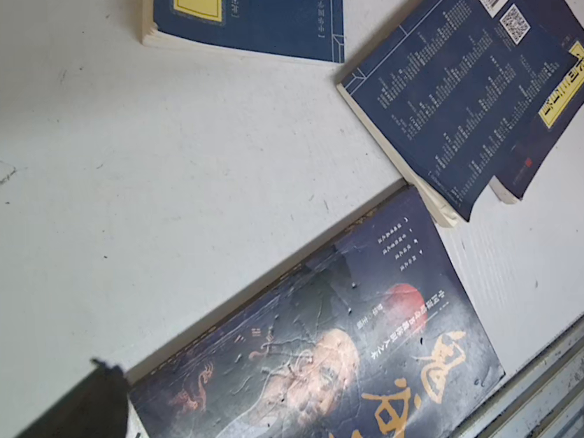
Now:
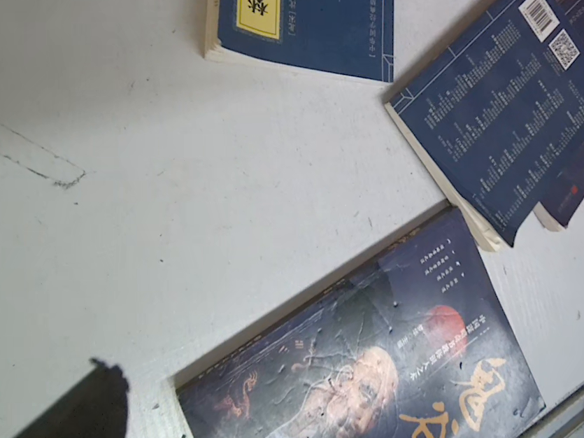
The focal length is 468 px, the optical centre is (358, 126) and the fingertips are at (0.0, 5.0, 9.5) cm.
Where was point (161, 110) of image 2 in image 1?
[97, 100]
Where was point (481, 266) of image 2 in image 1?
[439, 242]
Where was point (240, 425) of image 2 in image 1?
[197, 418]
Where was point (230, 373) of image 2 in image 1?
[184, 367]
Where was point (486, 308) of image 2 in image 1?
[445, 283]
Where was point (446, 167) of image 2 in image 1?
[401, 146]
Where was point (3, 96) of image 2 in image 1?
out of view
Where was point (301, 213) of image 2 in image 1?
[253, 200]
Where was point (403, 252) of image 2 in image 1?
[361, 234]
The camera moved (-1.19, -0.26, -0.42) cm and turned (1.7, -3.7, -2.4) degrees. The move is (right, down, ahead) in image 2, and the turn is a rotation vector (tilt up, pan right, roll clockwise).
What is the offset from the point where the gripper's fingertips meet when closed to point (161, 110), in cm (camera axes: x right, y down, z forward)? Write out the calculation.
In image 1: (97, 100)
Lens distortion: small
Without the rotation = (97, 100) rotated by (-1.7, 3.7, 2.4) degrees = (137, 105)
Parallax in x = 137 − 161 = -24 px
Pixels from centre = 137 − 358 = -221 px
Depth = (focal length × move right − pixels from centre × move ahead) / parallax = (468 × (-1.19) − (-221) × (-0.42)) / (-24) = (-556.92 − 92.82) / (-24) = -649.74 / (-24) = 27.1 cm
Right of the camera = (x − centre x) × depth / focal length = (161 − 358) × 27.1 / 468 = -11.4 cm
Down from the camera = (y − centre y) × depth / focal length = (110 − 126) × 27.1 / 468 = -0.9 cm
Offset = (right, down, depth) − fingertips = (-11.4, -0.9, 27.1) − (0.0, 5.0, 9.5) = (-11.4, -5.9, 17.6) cm
Between the fingers? no
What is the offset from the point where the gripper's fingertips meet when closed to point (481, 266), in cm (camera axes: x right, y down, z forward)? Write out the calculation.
In image 1: (439, 242)
Lens distortion: small
Without the rotation = (439, 242) rotated by (-1.7, 3.7, 2.4) degrees = (466, 263)
Parallax in x = 466 − 481 = -15 px
Pixels from centre = 466 − 358 = 108 px
Depth = (focal length × move right − pixels from centre × move ahead) / parallax = (468 × (-1.19) − 108 × (-0.42)) / (-15) = (-556.92 − (-45.36)) / (-15) = -511.56 / (-15) = 34.1 cm
Right of the camera ≈ 9.0 cm
Down from the camera ≈ 9.6 cm
Offset = (right, down, depth) − fingertips = (9.0, 9.6, 34.1) − (0.0, 5.0, 9.5) = (9.0, 4.6, 24.6) cm
Between the fingers? no
